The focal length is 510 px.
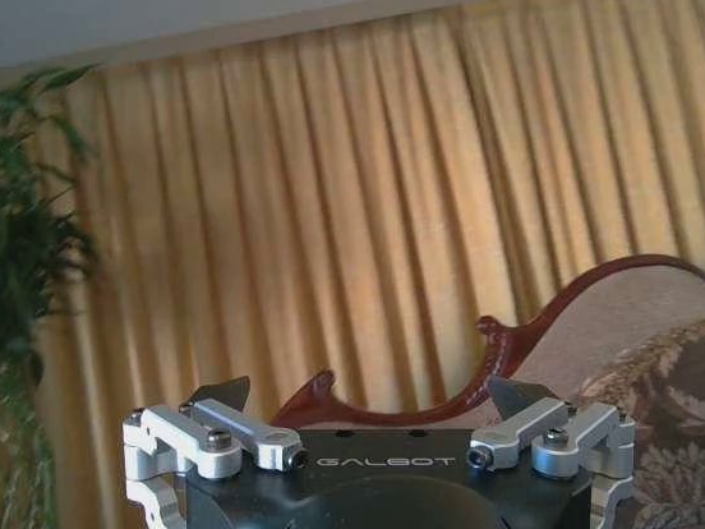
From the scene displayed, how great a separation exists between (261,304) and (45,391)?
99.5 centimetres

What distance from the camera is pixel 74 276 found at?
2.09 metres

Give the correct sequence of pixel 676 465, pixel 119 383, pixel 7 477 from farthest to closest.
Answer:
pixel 119 383 > pixel 7 477 > pixel 676 465

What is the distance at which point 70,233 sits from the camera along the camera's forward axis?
1.69 metres

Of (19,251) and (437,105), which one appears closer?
(19,251)

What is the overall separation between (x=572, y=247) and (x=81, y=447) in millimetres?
2329

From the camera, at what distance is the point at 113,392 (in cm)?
216.4

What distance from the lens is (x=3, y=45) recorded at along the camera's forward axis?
6.170 ft

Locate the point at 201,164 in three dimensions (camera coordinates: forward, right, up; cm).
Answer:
(225.6, -68.2, 45.1)

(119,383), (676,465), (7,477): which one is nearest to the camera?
(676,465)

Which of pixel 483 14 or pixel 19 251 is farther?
pixel 483 14

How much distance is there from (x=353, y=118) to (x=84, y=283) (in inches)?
54.37

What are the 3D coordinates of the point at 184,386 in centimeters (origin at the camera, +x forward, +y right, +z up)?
(217.3, -73.3, -53.2)

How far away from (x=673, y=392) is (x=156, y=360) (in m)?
1.91

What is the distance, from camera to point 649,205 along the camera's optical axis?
2266 mm

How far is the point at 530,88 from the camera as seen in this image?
2.31m

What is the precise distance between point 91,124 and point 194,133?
47.7 cm

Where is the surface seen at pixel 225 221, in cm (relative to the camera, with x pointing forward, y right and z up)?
(223.5, -56.7, 19.1)

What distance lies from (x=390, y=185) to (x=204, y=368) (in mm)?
1145

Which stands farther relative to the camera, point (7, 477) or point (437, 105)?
point (437, 105)

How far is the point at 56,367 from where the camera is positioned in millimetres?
2168

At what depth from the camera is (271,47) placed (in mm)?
2300

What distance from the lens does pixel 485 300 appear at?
217.5cm
